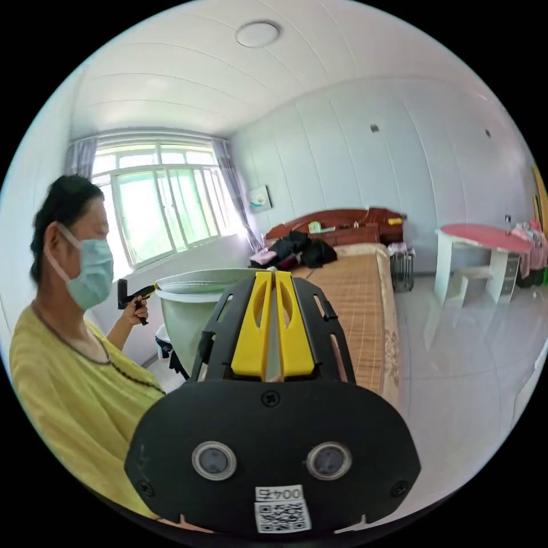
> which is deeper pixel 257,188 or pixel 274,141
From the camera's viewpoint, the farther of pixel 257,188 and pixel 274,141 is pixel 257,188.
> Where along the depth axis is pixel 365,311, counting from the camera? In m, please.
Looking through the camera, pixel 365,311 is about 0.92m away.
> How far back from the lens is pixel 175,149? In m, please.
Pixel 175,149 has a depth from the camera of 2.17m.
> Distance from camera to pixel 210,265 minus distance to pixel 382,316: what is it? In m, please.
The extra depth of pixel 210,265 over pixel 382,316 is 1.85m.
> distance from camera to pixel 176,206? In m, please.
The distance between the lens and pixel 176,206 is 2.29m.
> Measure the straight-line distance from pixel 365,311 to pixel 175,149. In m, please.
Straight-line distance, pixel 365,311 to pixel 175,149: 3.90m.
